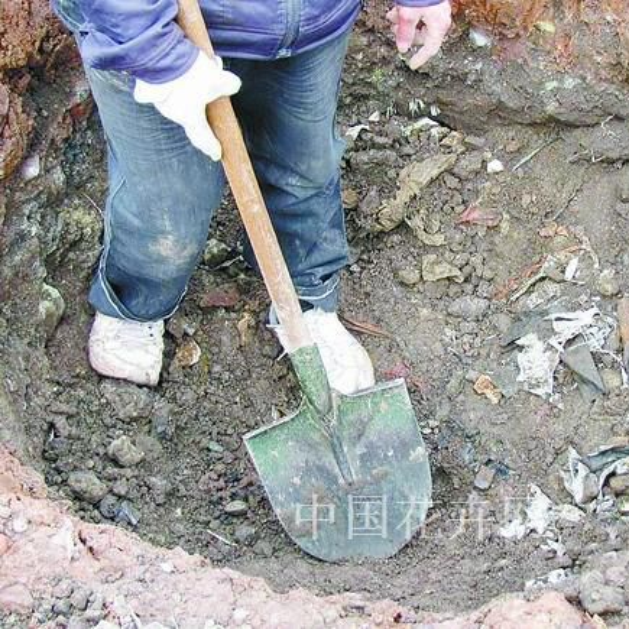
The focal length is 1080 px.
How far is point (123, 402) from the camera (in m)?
2.973
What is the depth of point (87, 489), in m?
2.697
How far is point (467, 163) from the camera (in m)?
3.516
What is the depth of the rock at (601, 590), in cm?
215.6
